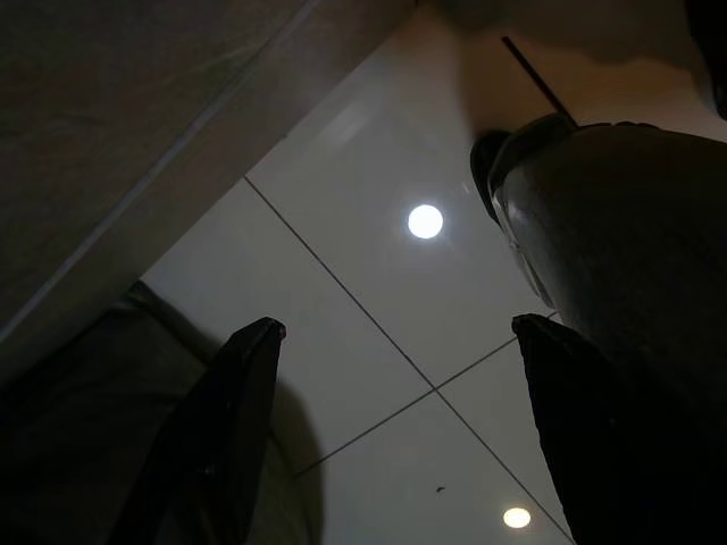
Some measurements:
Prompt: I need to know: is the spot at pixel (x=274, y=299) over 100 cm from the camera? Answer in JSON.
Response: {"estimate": false}

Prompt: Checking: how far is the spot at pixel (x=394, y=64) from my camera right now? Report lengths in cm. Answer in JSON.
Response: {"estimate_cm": 51.0}

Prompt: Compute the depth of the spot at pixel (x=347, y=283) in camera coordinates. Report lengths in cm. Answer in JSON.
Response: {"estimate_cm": 60.6}

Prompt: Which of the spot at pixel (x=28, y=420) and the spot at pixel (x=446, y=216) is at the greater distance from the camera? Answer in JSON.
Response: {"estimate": "spot at pixel (x=446, y=216)"}

